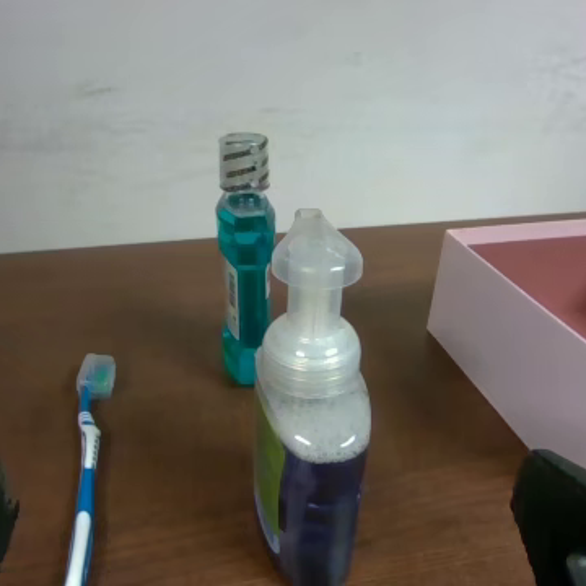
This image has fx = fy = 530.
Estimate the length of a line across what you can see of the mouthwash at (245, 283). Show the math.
True span ≈ 17.9 cm
Edges: (245, 134), (245, 384)
Span in pixels = 384 - 134 = 250 px
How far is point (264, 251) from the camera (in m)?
0.348
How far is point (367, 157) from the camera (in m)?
0.628
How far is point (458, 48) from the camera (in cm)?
58.4
